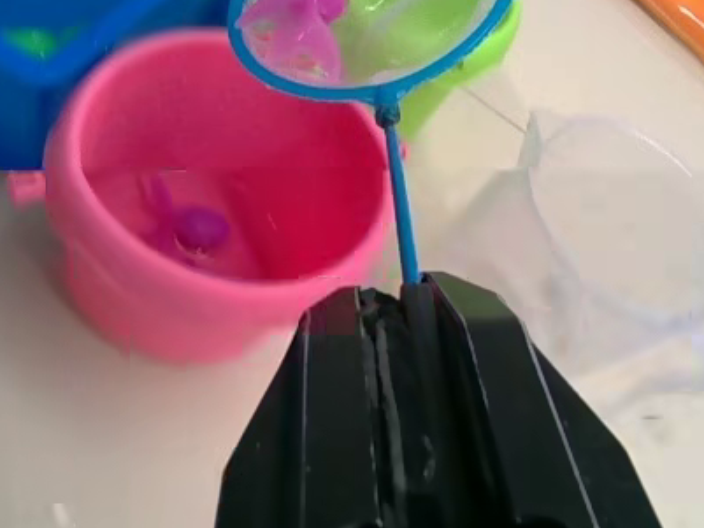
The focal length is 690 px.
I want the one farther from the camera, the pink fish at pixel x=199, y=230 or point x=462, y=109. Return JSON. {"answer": "point x=462, y=109"}
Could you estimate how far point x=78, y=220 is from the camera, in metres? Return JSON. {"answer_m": 0.201}
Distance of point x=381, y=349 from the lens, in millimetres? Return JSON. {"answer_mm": 74}
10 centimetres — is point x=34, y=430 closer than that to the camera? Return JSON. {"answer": false}
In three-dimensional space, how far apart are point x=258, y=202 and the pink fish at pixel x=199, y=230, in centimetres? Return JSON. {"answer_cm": 2.7}
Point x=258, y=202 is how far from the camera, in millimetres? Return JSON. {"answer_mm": 277}
